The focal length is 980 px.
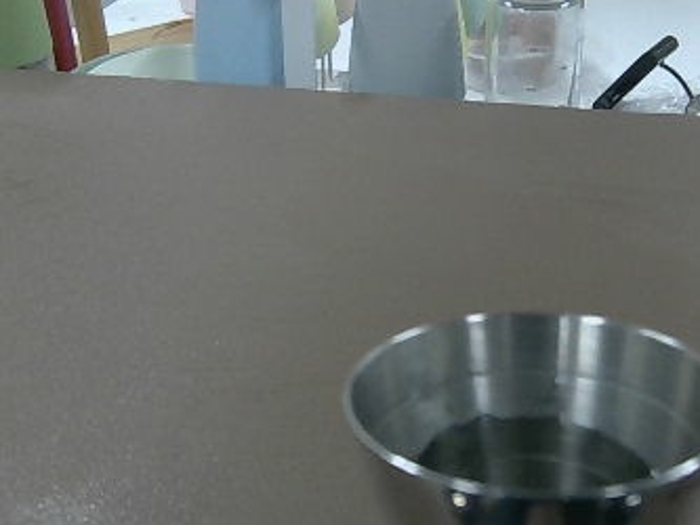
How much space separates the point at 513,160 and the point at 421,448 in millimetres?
301

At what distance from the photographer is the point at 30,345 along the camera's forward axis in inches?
14.26

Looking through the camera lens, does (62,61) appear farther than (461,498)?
Yes

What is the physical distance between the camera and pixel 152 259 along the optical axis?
407 millimetres

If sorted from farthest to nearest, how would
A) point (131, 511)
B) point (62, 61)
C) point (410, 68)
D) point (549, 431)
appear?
point (62, 61), point (410, 68), point (131, 511), point (549, 431)

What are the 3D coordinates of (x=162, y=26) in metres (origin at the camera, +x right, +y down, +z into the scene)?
(-0.181, -0.231, 0.969)

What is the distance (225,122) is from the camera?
521 millimetres

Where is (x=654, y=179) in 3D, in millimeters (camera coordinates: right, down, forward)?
(144, -39, 449)

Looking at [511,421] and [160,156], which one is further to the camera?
[160,156]

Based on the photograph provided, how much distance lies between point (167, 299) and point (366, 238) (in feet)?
0.281

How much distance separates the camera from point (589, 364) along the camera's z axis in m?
0.197

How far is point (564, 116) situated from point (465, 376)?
0.344 m

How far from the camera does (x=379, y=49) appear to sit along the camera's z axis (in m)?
0.573

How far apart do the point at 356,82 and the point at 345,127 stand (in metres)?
0.087

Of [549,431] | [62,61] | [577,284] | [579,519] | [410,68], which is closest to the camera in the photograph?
[579,519]

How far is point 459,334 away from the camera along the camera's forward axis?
0.654ft

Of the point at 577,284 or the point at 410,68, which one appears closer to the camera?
the point at 577,284

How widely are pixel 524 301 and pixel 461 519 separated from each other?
0.729 ft

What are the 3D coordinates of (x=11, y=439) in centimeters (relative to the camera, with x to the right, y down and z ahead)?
(-10.4, 5.5, 31.9)

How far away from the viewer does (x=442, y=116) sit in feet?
1.704

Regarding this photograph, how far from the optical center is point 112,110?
540 mm

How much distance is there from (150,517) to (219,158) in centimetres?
23.2

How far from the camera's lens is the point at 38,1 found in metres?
0.657
